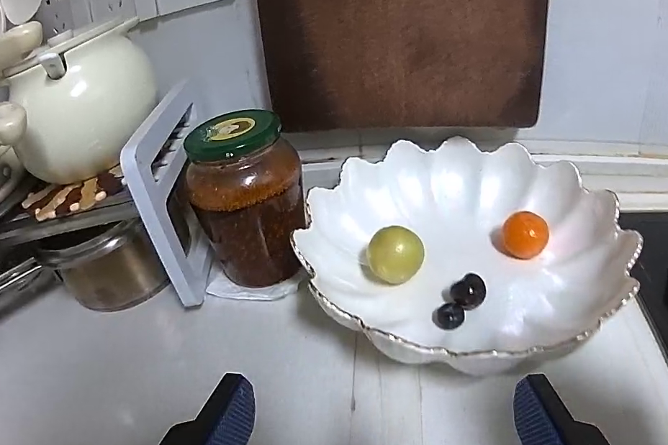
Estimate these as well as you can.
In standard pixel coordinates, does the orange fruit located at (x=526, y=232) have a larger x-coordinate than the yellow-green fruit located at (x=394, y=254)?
yes
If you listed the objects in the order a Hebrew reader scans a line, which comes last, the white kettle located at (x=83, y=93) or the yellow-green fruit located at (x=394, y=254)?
the white kettle
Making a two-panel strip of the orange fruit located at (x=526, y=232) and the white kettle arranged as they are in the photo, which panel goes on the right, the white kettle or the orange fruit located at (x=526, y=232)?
the orange fruit
